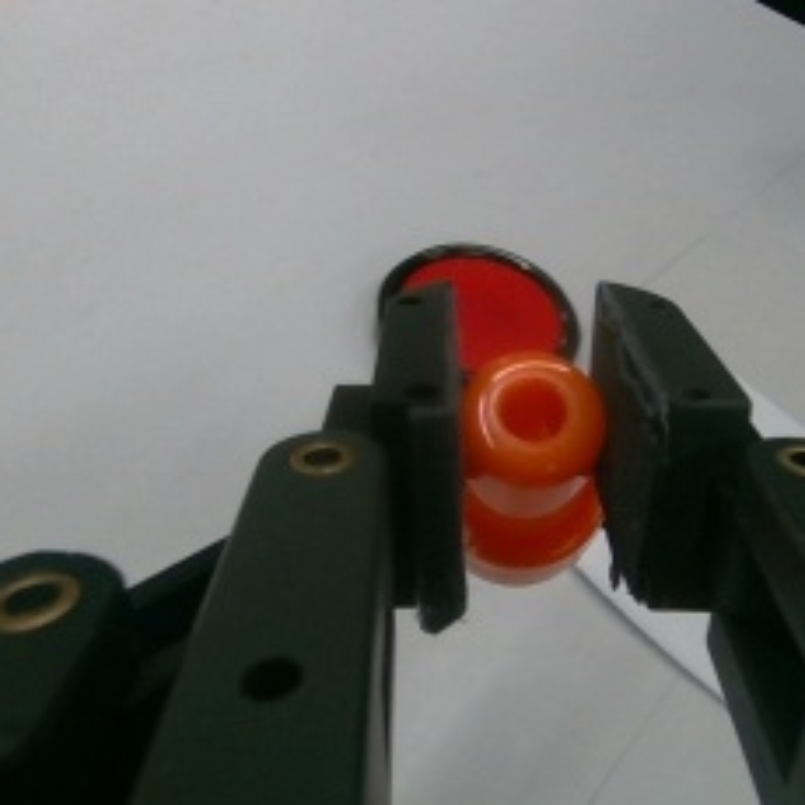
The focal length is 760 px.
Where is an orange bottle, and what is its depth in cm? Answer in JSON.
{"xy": [530, 400], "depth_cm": 10.6}
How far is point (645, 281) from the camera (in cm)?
30.1
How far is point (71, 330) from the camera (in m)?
0.229
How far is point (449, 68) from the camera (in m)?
0.372
